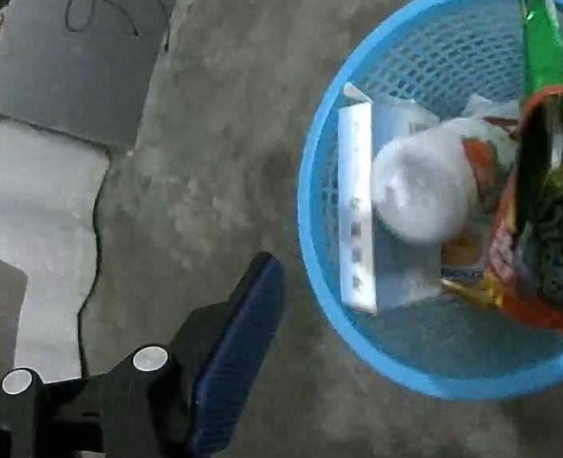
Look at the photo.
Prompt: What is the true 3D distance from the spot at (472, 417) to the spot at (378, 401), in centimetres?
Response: 12.6 centimetres

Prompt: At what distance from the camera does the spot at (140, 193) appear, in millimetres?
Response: 1103 millimetres

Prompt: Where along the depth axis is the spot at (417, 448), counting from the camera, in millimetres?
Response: 521 millimetres

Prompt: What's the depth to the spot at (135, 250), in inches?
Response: 43.1 inches

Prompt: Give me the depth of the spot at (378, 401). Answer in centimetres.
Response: 56.8 centimetres

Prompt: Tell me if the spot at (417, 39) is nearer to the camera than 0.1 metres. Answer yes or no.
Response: no

